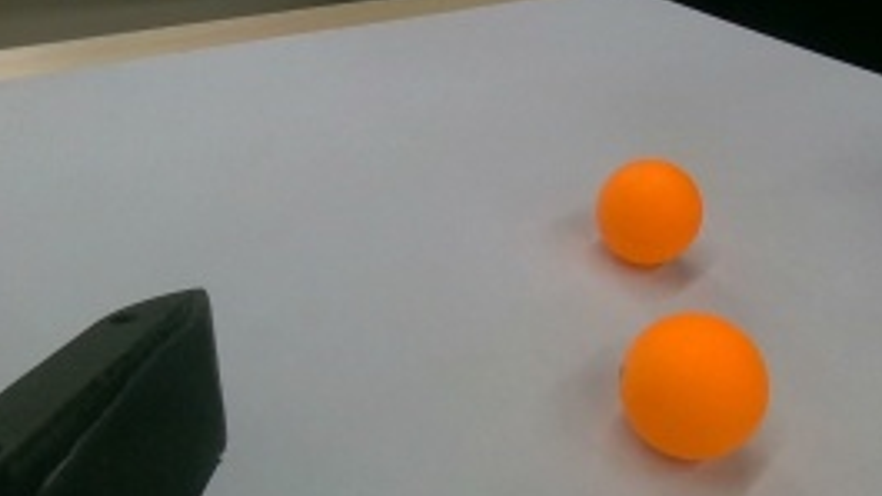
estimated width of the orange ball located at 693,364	3.8 cm
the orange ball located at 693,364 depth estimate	18.6 cm
